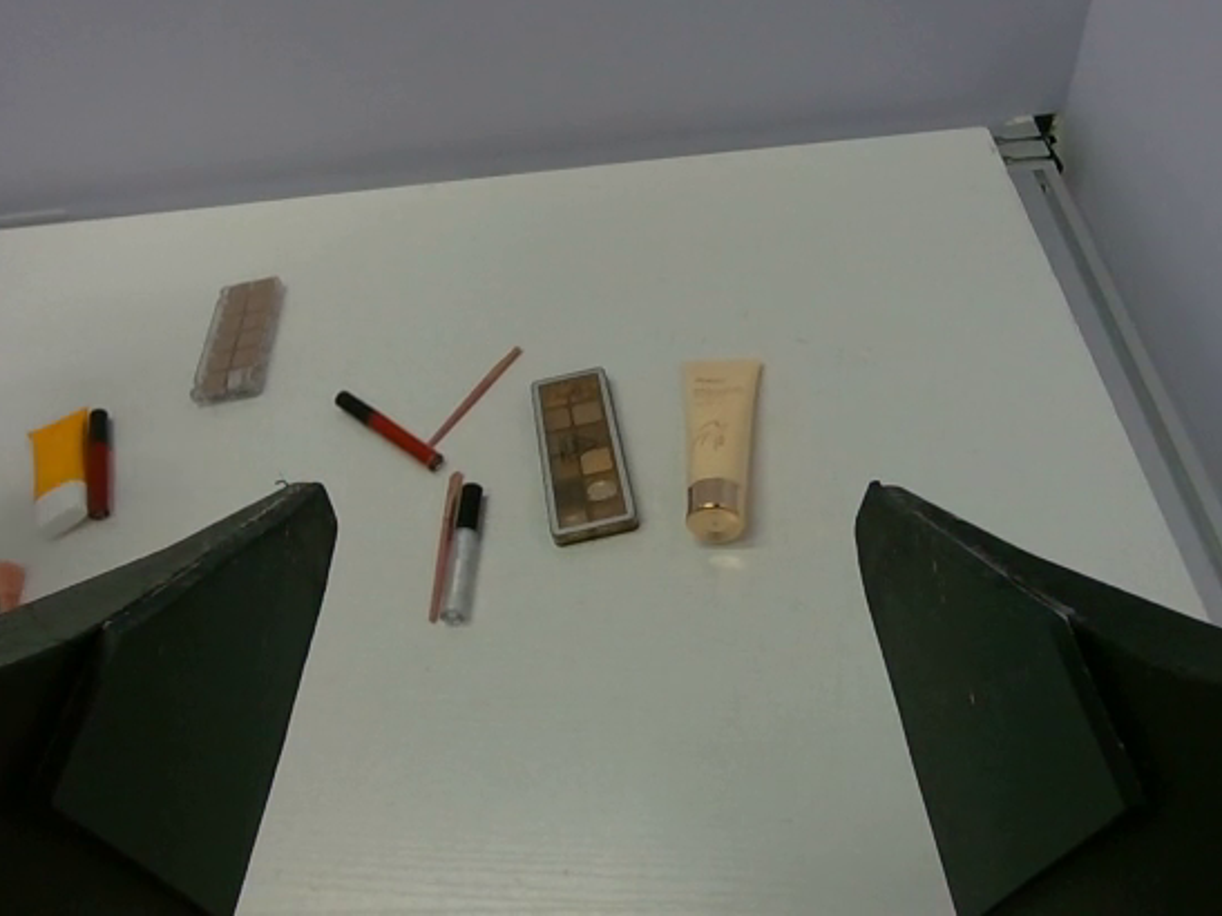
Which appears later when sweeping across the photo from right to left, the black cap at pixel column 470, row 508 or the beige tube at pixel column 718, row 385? the black cap
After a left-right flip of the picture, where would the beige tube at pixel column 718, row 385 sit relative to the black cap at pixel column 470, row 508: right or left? left
